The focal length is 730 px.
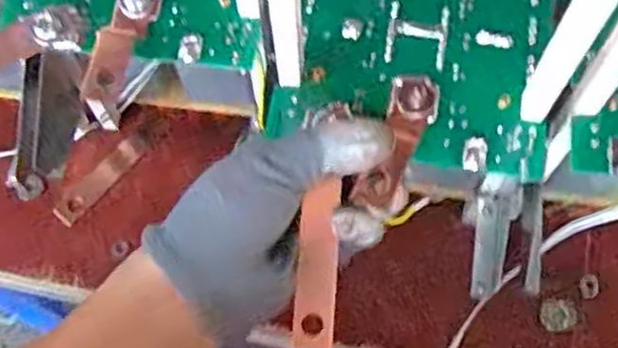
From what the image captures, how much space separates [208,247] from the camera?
320 millimetres

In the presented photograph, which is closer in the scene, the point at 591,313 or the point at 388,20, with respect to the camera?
the point at 388,20

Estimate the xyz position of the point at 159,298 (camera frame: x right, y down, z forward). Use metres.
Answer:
(-0.066, 0.055, 0.323)

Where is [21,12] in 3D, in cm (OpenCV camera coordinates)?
(-14.7, -8.2, 37.7)

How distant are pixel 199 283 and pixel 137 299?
2.9cm

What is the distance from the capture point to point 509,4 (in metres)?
0.369

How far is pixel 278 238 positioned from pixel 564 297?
9.34 inches

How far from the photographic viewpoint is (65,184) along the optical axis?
0.521m

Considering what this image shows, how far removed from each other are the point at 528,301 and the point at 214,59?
0.842 ft

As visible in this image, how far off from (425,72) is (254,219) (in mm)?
111

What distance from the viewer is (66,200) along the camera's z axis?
1.718 ft

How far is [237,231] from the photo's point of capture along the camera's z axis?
1.050 ft

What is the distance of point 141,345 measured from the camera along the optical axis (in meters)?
0.328

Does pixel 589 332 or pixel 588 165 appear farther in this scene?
pixel 589 332

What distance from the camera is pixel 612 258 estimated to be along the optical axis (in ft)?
1.567

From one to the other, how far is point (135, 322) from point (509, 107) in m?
0.199

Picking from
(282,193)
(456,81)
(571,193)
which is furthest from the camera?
(571,193)

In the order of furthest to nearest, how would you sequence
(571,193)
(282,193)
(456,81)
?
(571,193), (456,81), (282,193)

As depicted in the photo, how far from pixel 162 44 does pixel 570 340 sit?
311mm

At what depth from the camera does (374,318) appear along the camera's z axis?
472 millimetres

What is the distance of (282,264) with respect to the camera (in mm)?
326

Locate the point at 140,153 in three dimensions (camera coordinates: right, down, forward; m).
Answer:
(-0.122, -0.015, 0.532)
